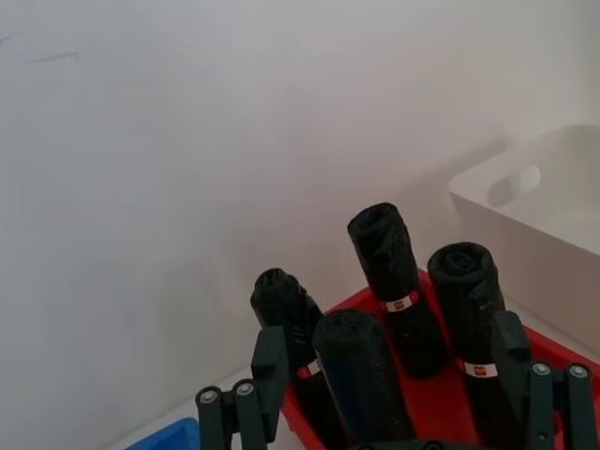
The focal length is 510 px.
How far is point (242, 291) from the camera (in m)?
0.528
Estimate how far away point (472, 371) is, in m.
0.327
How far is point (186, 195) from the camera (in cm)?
48.3
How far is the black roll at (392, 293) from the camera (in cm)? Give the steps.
True size ≈ 3.6 cm
Edge pixels: (378, 299), (419, 283)
Size in the image = √((419 − 378)² + (299 − 283)²) = 44 px
Distance = focal length × true size / size in the image = 510 × 3.6 / 44 = 41.7 cm
